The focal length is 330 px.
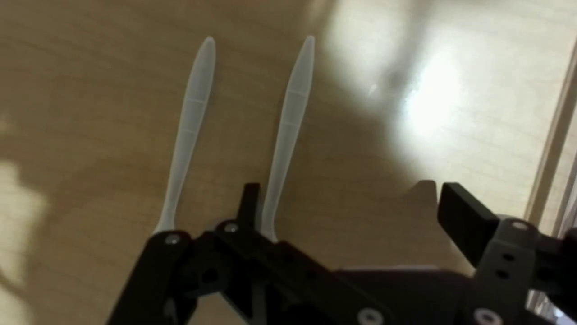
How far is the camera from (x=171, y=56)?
158 mm

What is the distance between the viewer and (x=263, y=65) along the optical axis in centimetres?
16.0

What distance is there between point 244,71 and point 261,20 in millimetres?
25

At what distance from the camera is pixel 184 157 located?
16.4cm

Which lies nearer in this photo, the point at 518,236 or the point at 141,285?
the point at 141,285

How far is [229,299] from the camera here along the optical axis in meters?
0.113

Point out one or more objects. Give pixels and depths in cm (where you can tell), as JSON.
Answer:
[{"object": "table", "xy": [121, 90], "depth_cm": 15.9}, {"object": "clear tray", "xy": [555, 144]}]

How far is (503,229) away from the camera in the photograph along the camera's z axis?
115 mm

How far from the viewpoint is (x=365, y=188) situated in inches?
6.65

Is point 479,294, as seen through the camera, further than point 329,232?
No

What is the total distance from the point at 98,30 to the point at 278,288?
0.479ft

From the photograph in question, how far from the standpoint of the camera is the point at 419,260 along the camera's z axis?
17.4 centimetres

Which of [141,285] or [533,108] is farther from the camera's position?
[533,108]

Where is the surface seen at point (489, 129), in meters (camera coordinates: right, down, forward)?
(0.100, -0.017, 0.167)

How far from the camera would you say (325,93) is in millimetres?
162

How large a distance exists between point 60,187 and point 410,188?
0.176m

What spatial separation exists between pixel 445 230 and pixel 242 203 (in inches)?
3.78

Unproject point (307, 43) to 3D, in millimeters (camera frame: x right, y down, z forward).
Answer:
(8, -58, 159)
